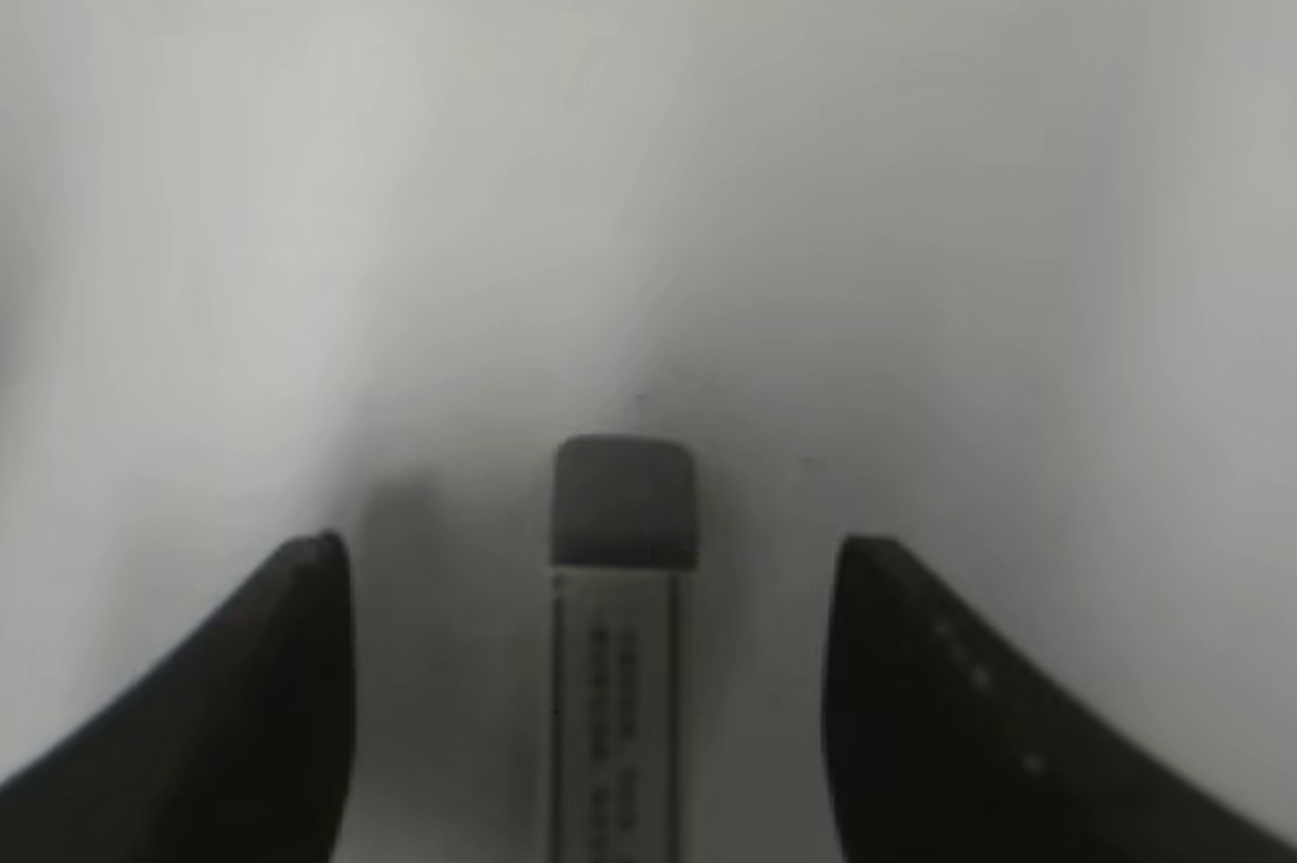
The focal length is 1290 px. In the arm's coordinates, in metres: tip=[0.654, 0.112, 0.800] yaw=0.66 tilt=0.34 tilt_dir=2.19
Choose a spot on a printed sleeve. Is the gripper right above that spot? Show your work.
Printed sleeve: at (622, 716)
Spot straight below the gripper: (583, 633)
Offset right in the image ≈ 0.004 m
Offset up in the image ≈ -0.008 m
Image right, in the arm's axes = (cos(yaw), sin(yaw)) = (cos(0.66), sin(0.66)) = (0.790, 0.613)
Image up, in the arm's axes = (-sin(yaw), cos(yaw)) = (-0.613, 0.790)
Move = offset right · image right + offset up · image up = 0.004 · (0.790, 0.613) + (-0.008) · (-0.613, 0.790) = (0.008, -0.004) m
Goal = tip + move = (0.654, 0.112) + (0.008, -0.004) = (0.662, 0.108) m
Distance to move = √(0.008² + (-0.004)²) = 0.009 m
Lined up (within 0.02 m)? 0.009 < 0.02, so yes
